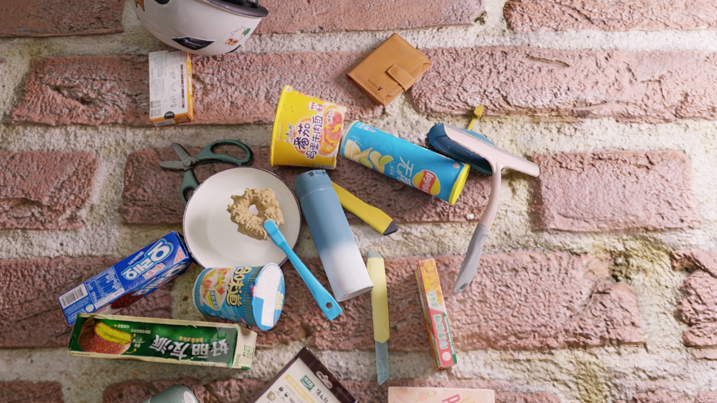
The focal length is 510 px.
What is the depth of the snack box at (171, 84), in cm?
97.0
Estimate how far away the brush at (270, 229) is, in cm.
80.2
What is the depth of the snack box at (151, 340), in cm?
76.3
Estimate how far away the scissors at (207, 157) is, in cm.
90.6
